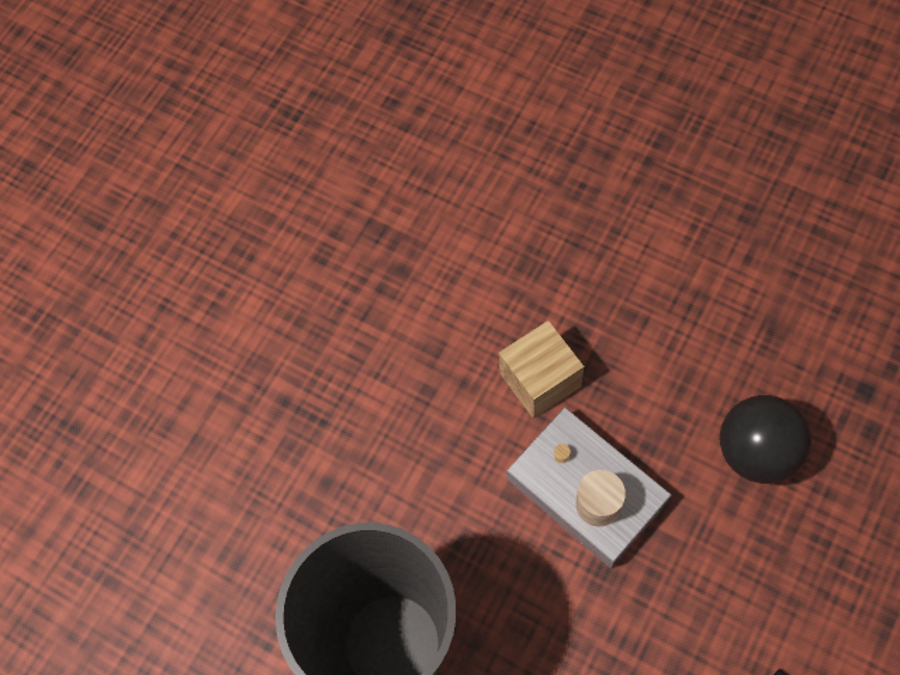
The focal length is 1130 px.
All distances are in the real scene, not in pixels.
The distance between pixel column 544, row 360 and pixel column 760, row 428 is 4.0 inches.
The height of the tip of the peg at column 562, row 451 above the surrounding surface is 0.3 inches.
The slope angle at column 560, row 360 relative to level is 0°.
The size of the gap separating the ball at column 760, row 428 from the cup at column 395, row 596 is 5.7 inches.
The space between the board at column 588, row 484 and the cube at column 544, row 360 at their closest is 0.3 inches.
